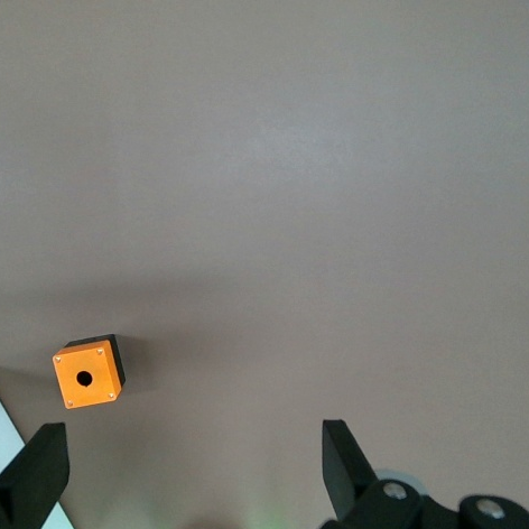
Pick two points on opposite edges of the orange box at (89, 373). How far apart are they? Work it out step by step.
Actual size ≈ 8.8 cm
Edge pixels: (81, 340), (97, 402)
Size in pixels = sqrt((97 - 81)^2 + (402 - 340)^2) = 64 px
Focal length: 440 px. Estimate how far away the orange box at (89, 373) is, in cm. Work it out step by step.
Distance = focal length * actual size / size in pixels = 440 * 8.8 / 64 = 60.5 cm
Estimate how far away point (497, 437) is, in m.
0.665
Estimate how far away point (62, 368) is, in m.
0.584
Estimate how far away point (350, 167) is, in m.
0.601
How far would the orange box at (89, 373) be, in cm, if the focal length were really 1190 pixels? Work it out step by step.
Distance = focal length * actual size / size in pixels = 1190 * 8.8 / 64 = 163.6 cm
